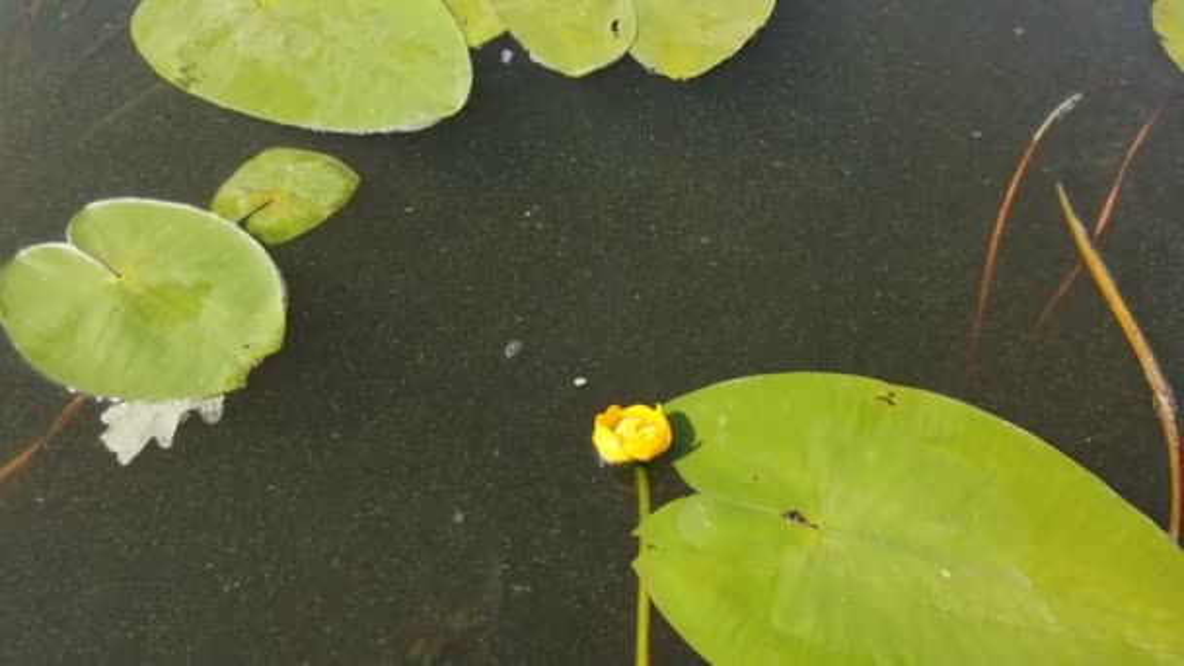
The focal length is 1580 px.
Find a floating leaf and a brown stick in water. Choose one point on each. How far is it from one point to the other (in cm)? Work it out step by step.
Floating leaf: at (285, 193), depth ≈ 94.5 cm
Brown stick in water: at (1140, 351), depth ≈ 88.2 cm
Offset across the image ≈ 49.9 cm
Depth offset = 94.5 - 88.2 = 6.3 cm
Total distance = √(offset across the image² + depth offset²) = √(49.9² + 6.3²) = 50.3 cm
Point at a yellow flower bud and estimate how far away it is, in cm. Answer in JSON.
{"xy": [631, 433], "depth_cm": 82.4}
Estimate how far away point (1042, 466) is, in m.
0.820
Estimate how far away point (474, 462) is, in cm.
85.5
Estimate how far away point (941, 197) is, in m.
0.954
